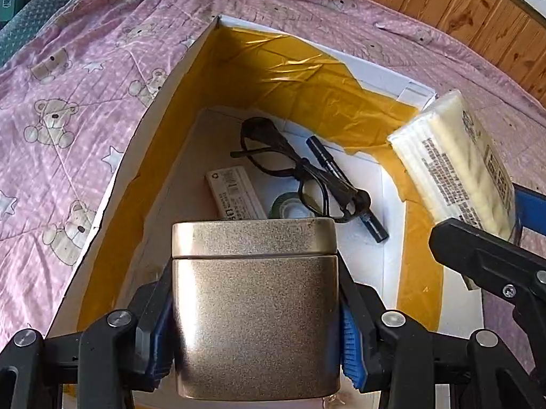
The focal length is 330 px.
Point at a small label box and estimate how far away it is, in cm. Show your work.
Position in the image: (238, 196)
Edge pixels: (215, 203), (253, 188)
Size in pixels = √((253 - 215)² + (203 - 188)²) = 41 px
Actual size ≈ 3.8 cm
Depth = focal length × actual size / size in pixels = 330 × 3.8 / 41 = 30.6 cm
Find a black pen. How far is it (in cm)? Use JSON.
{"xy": [325, 155], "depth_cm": 34.7}
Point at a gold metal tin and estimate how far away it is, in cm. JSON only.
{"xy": [254, 306], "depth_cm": 8.0}
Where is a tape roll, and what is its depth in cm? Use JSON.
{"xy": [286, 207], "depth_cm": 30.4}
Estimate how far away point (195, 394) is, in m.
0.075
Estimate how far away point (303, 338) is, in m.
0.078
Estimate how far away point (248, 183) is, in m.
0.303
